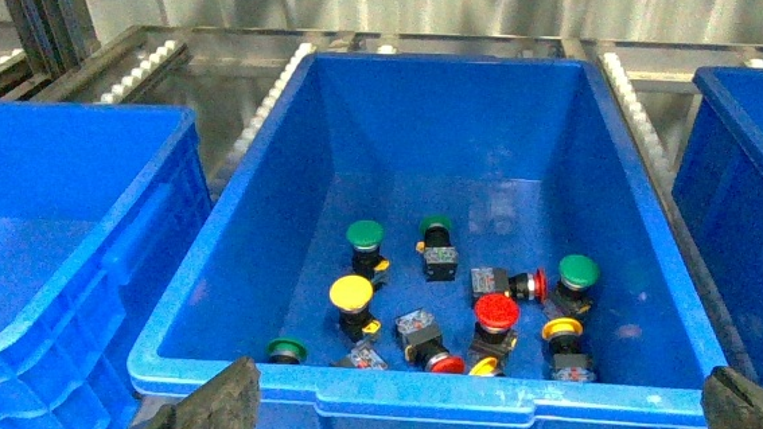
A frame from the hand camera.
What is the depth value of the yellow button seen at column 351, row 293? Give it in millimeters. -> 515 mm
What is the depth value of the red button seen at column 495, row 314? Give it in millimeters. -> 488 mm
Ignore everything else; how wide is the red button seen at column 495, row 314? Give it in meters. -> 0.039 m
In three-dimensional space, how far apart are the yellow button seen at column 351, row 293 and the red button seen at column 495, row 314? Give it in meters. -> 0.138 m
